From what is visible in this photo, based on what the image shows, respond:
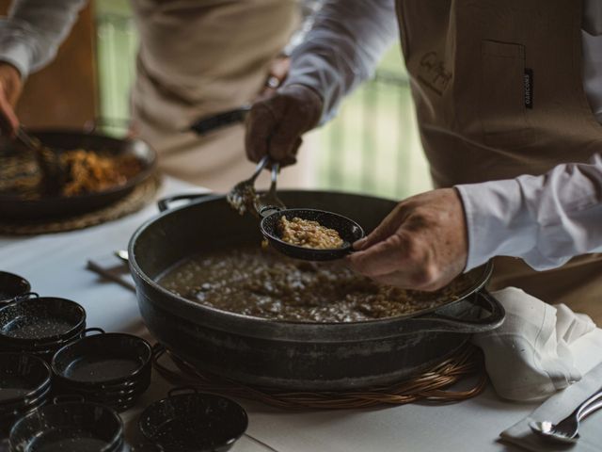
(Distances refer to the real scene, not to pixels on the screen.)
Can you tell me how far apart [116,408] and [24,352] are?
0.17 m

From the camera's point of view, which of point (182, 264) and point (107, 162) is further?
point (107, 162)

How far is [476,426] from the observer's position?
1161 mm

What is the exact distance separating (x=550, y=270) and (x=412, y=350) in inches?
19.9

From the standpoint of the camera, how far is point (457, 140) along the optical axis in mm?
1549

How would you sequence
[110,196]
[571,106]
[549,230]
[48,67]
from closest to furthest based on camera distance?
[549,230] < [571,106] < [110,196] < [48,67]

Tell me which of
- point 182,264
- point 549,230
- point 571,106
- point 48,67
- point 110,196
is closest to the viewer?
point 549,230

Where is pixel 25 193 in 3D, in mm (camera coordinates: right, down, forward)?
(-775, -91, 2066)

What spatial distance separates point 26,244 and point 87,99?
2014 mm

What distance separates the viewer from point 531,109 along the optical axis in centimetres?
138

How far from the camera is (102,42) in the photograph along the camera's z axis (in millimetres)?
6328

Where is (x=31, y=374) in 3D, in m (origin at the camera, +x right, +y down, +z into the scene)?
(-0.42, 0.23, 1.14)

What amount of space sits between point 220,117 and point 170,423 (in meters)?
0.99

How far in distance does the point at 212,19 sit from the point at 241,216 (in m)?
1.28

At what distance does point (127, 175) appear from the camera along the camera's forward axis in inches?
86.5

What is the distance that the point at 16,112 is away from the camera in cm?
351

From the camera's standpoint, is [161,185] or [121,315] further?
[161,185]

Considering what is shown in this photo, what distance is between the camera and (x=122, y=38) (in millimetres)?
7527

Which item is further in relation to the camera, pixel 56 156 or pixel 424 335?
pixel 56 156

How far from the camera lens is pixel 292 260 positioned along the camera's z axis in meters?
1.66

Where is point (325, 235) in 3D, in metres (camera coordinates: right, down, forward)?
(0.04, 0.02, 1.24)

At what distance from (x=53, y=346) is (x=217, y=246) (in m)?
0.58

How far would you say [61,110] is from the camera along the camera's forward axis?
3641mm
